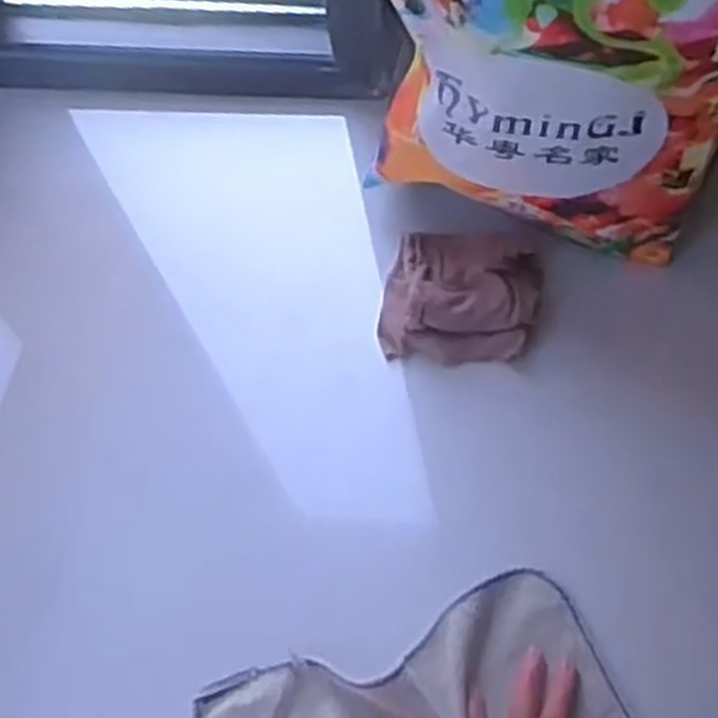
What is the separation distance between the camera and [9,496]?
4.632 ft

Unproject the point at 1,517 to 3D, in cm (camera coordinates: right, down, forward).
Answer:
(-48.5, 21.4, 139.6)

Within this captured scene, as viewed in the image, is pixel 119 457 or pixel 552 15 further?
pixel 119 457

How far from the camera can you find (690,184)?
2.361 ft

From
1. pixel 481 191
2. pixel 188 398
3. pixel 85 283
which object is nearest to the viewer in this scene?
pixel 481 191

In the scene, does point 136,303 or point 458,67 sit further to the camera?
point 136,303

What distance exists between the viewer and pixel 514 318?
0.776 m

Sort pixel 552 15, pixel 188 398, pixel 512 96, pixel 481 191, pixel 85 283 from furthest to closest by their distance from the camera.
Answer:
pixel 188 398 → pixel 85 283 → pixel 481 191 → pixel 512 96 → pixel 552 15

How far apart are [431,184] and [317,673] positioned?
397mm

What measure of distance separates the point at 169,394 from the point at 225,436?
0.134 metres

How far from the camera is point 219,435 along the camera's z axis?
165.2cm

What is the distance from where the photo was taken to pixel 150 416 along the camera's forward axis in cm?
155.9

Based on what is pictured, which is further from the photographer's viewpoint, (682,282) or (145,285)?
(145,285)

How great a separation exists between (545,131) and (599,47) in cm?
8.4

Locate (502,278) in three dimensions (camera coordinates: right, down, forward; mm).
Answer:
(117, -66, 774)

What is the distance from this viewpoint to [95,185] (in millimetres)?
1314

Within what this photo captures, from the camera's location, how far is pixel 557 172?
2.314ft

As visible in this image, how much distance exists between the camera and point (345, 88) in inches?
36.98

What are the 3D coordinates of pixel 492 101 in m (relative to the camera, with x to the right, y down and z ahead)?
(0.094, -0.181, 0.659)

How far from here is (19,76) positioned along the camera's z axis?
3.284 ft

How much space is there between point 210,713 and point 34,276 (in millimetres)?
881

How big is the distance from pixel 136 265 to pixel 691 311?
3.067 ft

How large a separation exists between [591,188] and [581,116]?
0.082 metres
